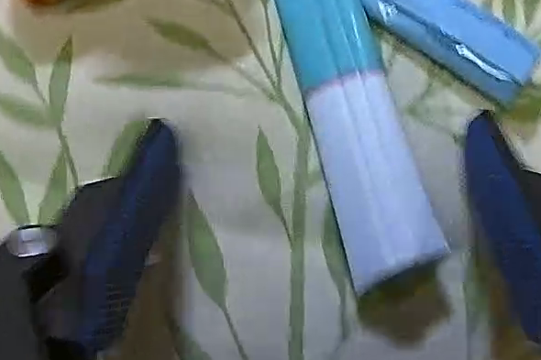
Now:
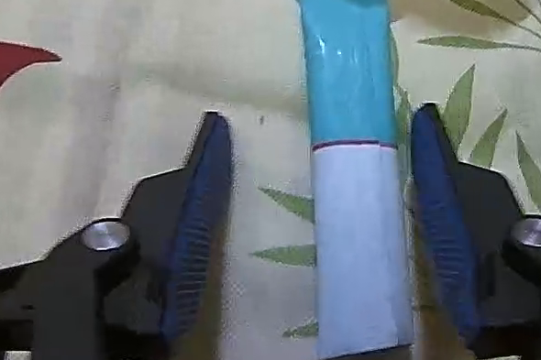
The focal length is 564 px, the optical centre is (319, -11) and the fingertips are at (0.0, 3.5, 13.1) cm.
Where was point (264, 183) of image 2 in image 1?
out of view
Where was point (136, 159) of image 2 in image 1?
out of view
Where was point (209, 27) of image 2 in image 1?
out of view
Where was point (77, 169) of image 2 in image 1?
out of view
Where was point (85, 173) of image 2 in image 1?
out of view
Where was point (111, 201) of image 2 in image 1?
out of view
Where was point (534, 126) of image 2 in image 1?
[213, 187]
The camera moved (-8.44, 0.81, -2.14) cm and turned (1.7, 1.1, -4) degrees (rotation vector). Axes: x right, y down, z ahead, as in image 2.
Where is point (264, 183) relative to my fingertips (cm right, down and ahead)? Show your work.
In image 1: out of view, so can't triangulate
Depth by eye ~ 12.0 cm
Right of the camera ~ -1.2 cm
Down from the camera ~ 4.3 cm
From the fingertips = (right, down, depth) - fingertips = (-1.2, 4.3, 12.0) - (0.0, 3.5, 13.1) = (-1.2, 0.8, -1.1) cm
Between the fingers? yes
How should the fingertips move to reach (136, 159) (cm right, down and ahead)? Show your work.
In image 1: out of view, so can't triangulate
Depth by eye ~ 11.9 cm
Right of the camera ~ -4.2 cm
Down from the camera ~ 3.9 cm
From the fingertips = (right, down, depth) - fingertips = (-4.2, 3.9, 11.9) - (0.0, 3.5, 13.1) = (-4.2, 0.4, -1.2) cm
Between the fingers? maybe
